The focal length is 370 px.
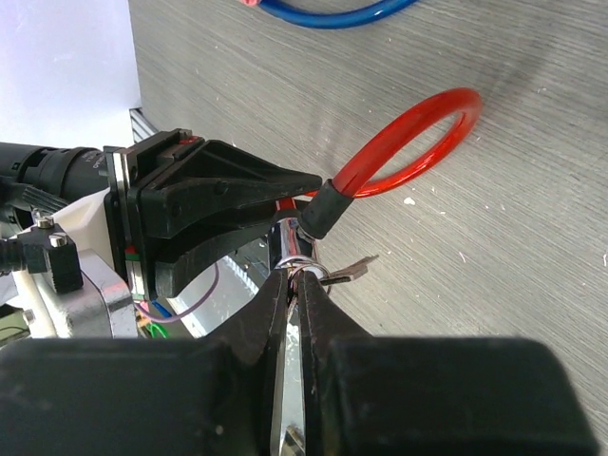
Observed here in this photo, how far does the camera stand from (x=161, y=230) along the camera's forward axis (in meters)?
0.169

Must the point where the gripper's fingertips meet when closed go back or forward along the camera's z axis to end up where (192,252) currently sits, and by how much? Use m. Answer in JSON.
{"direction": "forward", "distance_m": 0.041}

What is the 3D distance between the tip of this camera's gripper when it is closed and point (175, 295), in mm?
71

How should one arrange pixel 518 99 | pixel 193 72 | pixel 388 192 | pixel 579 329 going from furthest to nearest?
1. pixel 193 72
2. pixel 388 192
3. pixel 579 329
4. pixel 518 99

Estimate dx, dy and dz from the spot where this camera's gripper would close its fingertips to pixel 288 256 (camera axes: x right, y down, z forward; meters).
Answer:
(-0.002, -0.007, 0.015)

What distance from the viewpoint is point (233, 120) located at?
495 millimetres

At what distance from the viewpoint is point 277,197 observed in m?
0.225

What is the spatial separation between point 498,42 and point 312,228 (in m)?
0.176

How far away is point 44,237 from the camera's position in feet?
0.397

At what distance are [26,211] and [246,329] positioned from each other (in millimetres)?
171

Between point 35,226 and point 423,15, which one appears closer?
point 35,226

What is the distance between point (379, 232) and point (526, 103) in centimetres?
17.1

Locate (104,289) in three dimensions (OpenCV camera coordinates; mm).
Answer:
(-66, 19, 126)

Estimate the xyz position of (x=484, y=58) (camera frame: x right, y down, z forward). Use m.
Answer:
(0.121, -0.113, 0.241)

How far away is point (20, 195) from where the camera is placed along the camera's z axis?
0.615ft

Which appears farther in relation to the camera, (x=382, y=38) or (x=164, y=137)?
(x=382, y=38)

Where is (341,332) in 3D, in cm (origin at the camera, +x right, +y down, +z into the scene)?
(1.0, 2.2, 8.4)

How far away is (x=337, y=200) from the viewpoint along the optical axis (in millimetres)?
170

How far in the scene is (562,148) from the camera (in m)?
0.226

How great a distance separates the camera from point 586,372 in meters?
0.266

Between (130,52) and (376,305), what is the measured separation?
25.81 inches

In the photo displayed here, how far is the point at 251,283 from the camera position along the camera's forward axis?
63.2cm

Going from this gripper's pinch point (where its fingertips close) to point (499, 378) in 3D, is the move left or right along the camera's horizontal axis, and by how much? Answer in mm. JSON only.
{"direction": "right", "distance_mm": 20}

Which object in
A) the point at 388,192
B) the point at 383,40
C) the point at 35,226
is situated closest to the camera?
the point at 35,226

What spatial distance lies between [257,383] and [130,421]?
0.102ft

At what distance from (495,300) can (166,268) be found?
256mm

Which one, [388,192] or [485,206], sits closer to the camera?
[485,206]
